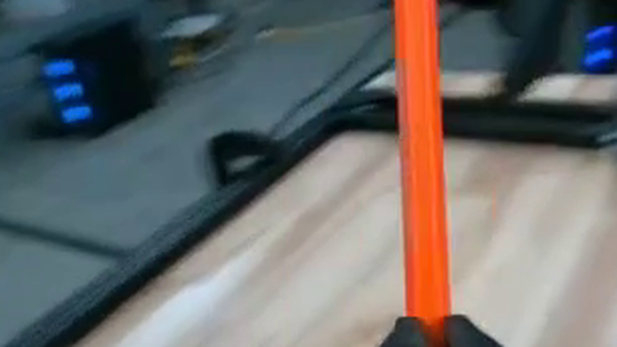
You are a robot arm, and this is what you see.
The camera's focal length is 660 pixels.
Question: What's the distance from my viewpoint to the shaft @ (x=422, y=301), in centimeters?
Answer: 10cm

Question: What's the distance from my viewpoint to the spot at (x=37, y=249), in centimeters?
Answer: 248cm

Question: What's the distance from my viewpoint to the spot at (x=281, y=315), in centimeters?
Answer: 49cm

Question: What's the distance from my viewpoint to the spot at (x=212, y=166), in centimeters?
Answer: 74cm

